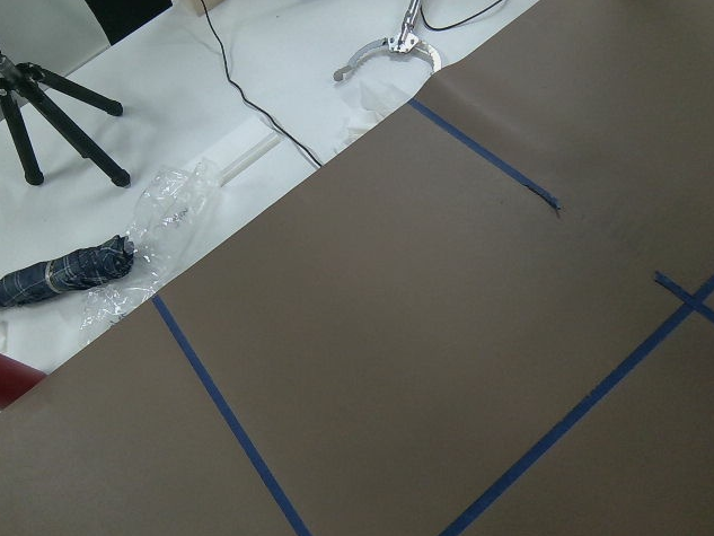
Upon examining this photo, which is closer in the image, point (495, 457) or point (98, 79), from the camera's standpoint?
point (495, 457)

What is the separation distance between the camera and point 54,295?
76.6cm

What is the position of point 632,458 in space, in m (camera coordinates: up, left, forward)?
(-0.158, -0.229, 0.433)

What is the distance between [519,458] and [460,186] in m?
0.298

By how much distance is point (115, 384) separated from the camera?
57.3 cm

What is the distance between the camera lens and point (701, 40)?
0.628m

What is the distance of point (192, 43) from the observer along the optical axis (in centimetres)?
102.1

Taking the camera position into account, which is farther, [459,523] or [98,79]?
[98,79]

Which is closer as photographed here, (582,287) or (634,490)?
(634,490)

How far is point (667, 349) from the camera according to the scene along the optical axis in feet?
1.535

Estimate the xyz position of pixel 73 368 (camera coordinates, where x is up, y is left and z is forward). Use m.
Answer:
(-0.114, 0.321, 0.595)

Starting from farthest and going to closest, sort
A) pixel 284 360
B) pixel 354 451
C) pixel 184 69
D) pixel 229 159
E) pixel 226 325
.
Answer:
pixel 184 69
pixel 229 159
pixel 226 325
pixel 284 360
pixel 354 451

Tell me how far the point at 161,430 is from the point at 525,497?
1.165ft

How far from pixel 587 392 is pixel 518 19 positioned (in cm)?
50.8

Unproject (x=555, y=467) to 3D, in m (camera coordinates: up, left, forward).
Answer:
(-0.169, -0.168, 0.442)

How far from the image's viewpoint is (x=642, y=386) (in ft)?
1.504

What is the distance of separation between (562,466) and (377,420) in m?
0.165

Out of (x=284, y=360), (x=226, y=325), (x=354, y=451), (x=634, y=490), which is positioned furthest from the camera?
(x=226, y=325)

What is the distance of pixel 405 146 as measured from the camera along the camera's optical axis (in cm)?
64.6

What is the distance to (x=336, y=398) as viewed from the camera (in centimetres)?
51.2

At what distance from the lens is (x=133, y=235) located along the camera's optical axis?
0.766m

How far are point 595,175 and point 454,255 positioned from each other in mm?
178

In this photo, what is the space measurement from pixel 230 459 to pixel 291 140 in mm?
514
